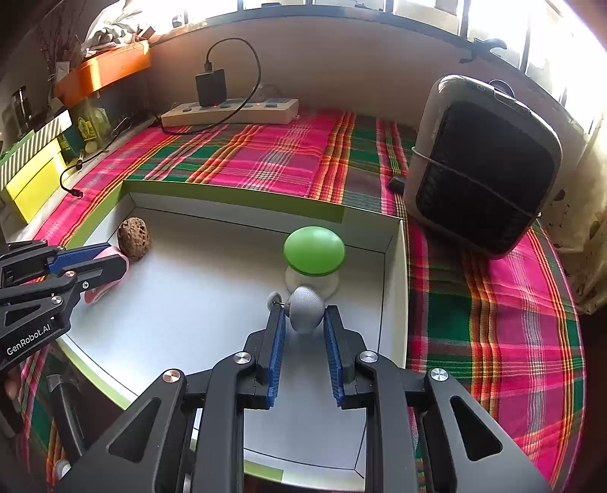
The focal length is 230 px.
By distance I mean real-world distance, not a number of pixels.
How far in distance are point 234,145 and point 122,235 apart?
7.41 inches

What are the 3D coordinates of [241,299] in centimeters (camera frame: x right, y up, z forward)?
(-3.7, -2.8, 13.9)

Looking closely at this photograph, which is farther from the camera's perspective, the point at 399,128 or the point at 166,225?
the point at 399,128

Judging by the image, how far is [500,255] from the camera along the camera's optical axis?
0.14 metres

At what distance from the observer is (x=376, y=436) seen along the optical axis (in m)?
0.04

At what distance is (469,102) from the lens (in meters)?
0.10

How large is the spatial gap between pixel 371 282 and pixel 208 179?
185 mm

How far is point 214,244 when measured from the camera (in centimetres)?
16.5

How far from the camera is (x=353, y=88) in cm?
34.1

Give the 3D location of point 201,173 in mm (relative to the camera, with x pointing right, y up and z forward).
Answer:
(-108, 88, 226)

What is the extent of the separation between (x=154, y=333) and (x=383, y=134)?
379 millimetres

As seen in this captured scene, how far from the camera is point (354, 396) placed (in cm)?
6.3

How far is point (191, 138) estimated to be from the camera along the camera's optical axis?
298mm

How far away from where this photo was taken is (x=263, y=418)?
9.7 cm

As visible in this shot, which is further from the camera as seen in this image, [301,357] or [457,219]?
[457,219]

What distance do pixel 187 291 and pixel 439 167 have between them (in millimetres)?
192

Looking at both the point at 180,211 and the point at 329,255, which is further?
the point at 180,211
